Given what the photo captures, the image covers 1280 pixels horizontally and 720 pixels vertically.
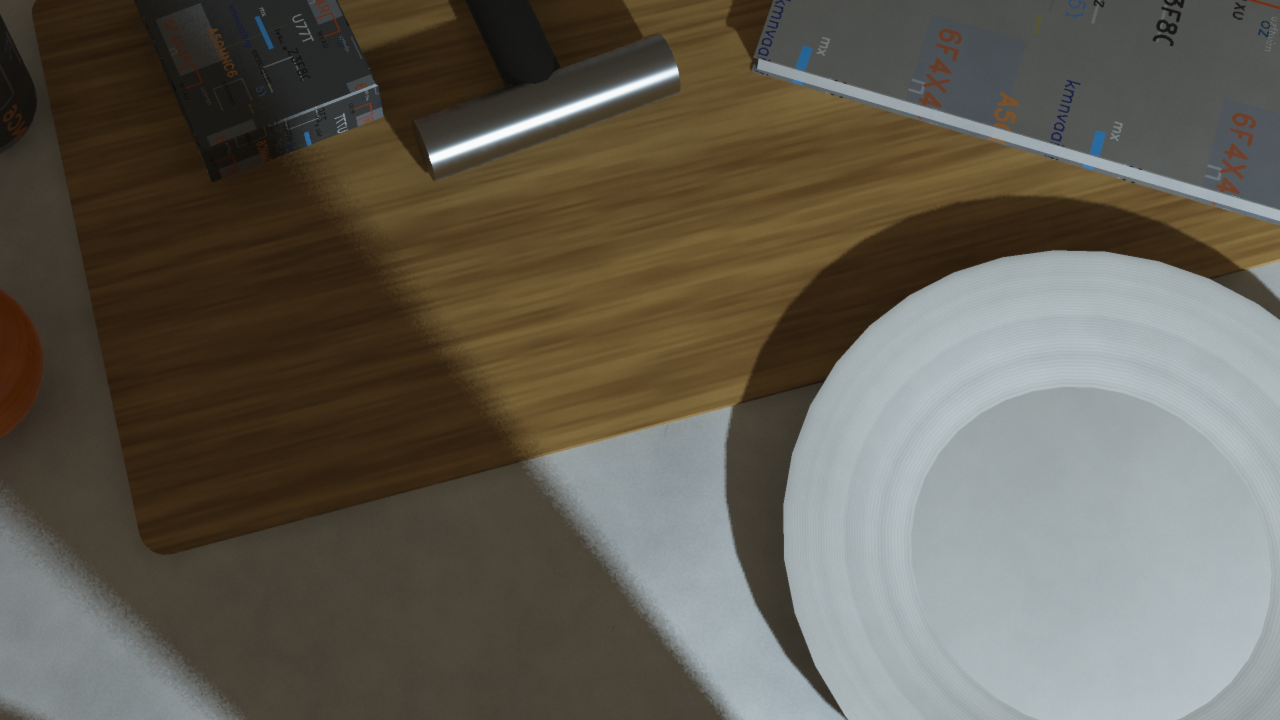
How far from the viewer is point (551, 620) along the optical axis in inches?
30.01

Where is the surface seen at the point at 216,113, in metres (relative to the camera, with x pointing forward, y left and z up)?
(0.810, 0.172, 0.100)

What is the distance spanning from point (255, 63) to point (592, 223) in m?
0.15

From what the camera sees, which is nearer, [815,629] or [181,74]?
[815,629]

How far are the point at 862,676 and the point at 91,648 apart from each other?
29.0cm

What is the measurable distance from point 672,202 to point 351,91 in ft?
0.46

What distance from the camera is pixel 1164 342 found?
802 mm

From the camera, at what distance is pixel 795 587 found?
0.75 metres

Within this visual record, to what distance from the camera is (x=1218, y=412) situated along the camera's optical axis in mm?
796

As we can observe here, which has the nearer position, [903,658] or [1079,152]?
[903,658]

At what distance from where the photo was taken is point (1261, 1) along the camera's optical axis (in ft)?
2.83

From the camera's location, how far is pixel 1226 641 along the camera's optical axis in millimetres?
763

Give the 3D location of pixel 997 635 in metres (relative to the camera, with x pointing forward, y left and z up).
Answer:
(0.761, -0.136, -0.105)

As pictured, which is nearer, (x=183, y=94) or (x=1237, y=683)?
(x=1237, y=683)

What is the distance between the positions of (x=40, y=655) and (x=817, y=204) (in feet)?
1.17

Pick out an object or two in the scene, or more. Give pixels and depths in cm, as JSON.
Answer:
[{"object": "hammer", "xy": [539, 91], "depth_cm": 81.9}]

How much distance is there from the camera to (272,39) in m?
0.82

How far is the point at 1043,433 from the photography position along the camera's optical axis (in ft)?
2.60
